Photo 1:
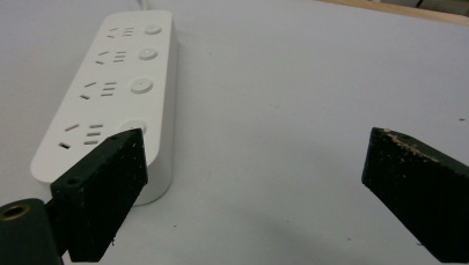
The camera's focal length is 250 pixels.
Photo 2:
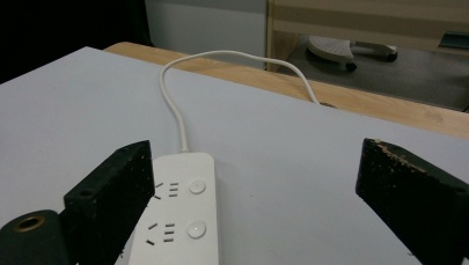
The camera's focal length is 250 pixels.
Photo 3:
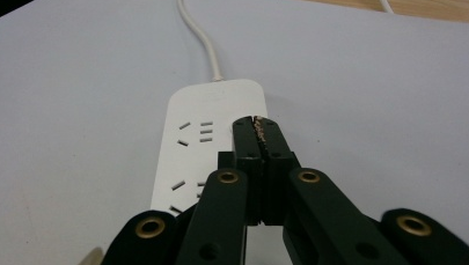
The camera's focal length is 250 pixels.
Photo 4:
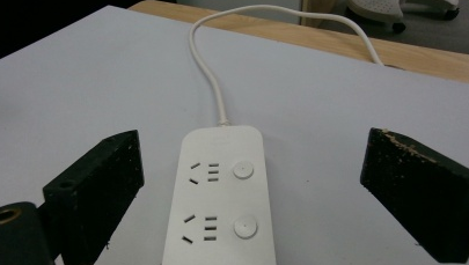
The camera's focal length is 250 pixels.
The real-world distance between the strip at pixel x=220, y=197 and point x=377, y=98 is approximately 20 centimetres.
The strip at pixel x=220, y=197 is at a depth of 17 centimetres.
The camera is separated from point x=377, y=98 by 26 centimetres.
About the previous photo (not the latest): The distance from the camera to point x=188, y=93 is 18 centimetres.
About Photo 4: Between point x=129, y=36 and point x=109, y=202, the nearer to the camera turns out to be point x=109, y=202.
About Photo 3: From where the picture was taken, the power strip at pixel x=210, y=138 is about 15 centimetres away.
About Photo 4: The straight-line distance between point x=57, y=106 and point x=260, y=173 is 28 centimetres.
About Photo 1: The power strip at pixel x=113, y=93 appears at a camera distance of 17 centimetres.
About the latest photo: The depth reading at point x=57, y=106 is 31 centimetres.
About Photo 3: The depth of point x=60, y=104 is 24 centimetres.
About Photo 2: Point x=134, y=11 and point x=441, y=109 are 140 centimetres apart.
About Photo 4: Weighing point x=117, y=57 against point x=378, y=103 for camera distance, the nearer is point x=378, y=103.
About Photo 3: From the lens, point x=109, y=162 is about 19 centimetres away.
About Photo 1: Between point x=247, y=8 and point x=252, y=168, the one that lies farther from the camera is point x=247, y=8.
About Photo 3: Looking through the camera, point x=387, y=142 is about 17 centimetres away.
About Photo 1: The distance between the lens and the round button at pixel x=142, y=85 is 17 centimetres.
